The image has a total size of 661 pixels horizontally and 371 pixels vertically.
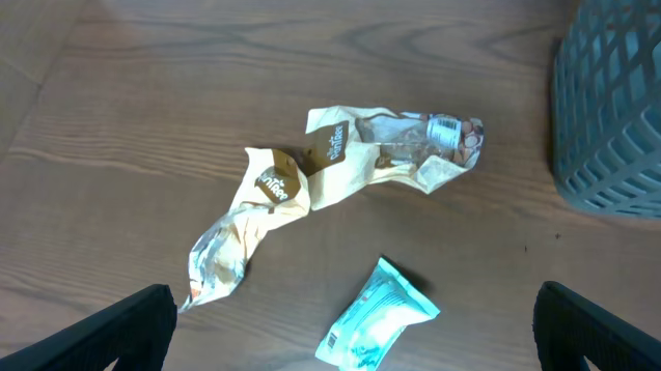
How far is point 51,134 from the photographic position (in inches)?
21.12

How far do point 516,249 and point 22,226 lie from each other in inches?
26.09

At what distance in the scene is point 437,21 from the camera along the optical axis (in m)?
0.500

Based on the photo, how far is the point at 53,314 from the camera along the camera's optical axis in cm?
43.2

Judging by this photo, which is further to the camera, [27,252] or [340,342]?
[27,252]

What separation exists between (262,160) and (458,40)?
328mm

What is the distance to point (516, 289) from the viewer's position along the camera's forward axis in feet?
1.188

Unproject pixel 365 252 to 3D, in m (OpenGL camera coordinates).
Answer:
(0.042, -0.079, -0.399)

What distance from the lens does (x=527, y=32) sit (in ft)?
1.543

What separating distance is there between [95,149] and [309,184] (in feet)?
1.159

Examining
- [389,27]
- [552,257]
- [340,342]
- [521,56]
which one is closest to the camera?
[340,342]

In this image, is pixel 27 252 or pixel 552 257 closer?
pixel 552 257

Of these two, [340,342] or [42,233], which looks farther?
[42,233]

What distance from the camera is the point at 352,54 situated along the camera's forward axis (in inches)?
19.78

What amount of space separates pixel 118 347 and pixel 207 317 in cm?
36.3

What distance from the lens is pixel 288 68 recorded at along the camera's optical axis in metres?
0.510

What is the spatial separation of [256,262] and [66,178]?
1.093ft

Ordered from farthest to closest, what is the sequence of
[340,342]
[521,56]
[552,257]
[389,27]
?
[389,27]
[521,56]
[552,257]
[340,342]

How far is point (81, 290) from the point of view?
17.21 inches

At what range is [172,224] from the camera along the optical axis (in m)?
0.450

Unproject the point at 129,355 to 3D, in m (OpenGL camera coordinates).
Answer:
(-0.049, -0.042, -0.082)

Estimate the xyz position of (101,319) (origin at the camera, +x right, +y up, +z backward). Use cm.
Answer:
(-4.9, -2.9, -7.1)

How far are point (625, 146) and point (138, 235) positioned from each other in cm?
52.6
